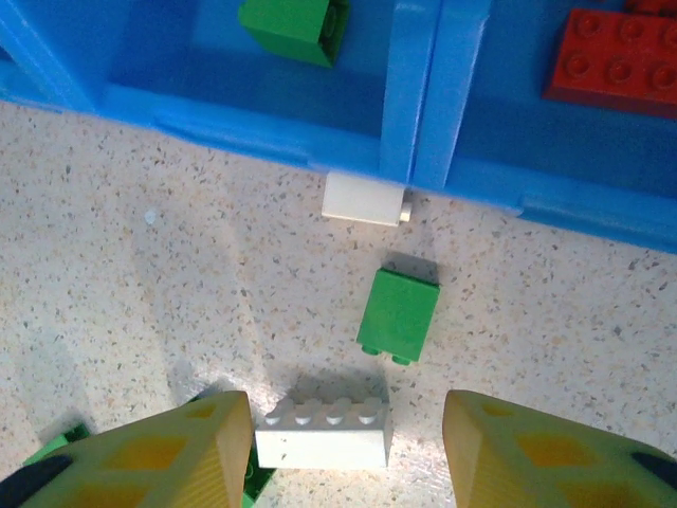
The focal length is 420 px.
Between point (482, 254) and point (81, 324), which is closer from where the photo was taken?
point (482, 254)

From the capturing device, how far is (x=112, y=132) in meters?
0.244

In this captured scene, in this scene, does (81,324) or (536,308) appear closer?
(536,308)

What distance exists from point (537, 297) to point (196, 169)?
19.4 cm

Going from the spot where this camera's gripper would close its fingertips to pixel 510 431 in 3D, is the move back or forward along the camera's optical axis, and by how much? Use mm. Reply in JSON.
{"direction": "back", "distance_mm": 23}

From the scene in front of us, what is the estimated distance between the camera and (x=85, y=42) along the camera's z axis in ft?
0.534

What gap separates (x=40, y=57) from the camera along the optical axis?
157 millimetres

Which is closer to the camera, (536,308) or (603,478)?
(603,478)

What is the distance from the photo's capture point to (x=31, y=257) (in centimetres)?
26.2

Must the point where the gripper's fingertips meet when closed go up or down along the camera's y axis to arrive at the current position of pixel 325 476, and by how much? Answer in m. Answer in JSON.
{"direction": "down", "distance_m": 0.087}

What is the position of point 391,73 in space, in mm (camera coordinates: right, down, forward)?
(15, -52, 116)

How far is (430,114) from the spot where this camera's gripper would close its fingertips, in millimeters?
87

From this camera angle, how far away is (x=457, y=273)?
0.208 m

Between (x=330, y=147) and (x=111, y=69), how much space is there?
104 millimetres

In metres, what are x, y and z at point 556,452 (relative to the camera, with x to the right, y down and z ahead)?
(0.037, 0.034, 0.071)

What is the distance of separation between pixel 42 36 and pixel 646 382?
291 millimetres

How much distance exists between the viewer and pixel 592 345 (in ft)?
0.645

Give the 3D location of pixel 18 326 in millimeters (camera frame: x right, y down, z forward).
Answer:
(-210, 45, 268)

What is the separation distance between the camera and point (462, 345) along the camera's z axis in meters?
0.210

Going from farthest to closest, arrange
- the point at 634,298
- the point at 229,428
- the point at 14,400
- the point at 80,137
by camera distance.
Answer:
1. the point at 14,400
2. the point at 80,137
3. the point at 634,298
4. the point at 229,428

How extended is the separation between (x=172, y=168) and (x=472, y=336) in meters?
0.188

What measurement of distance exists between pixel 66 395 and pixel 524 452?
0.954 ft

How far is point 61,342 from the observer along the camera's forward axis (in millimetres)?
261

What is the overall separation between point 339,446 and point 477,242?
0.388 feet

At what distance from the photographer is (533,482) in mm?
56

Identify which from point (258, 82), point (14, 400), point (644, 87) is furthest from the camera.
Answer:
point (14, 400)

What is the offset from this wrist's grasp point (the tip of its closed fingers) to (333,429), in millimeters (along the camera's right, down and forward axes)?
(-4, 46, 102)
